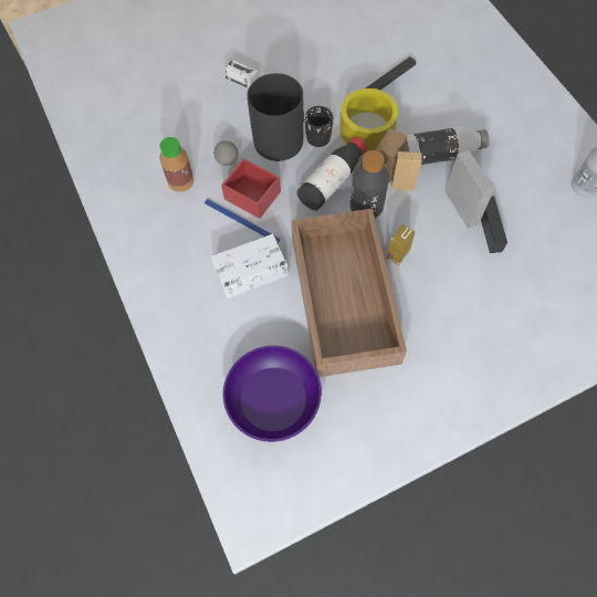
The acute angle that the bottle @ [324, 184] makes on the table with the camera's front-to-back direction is 40 deg.
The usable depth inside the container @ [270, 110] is 10.6 cm.
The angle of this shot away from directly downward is 25 deg.
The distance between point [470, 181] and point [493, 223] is 7.9 cm.
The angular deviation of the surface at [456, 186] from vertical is 0 deg.
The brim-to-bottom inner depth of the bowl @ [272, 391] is 3.2 cm.
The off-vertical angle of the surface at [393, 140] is 90 deg.
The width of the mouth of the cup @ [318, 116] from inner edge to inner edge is 3.8 cm.
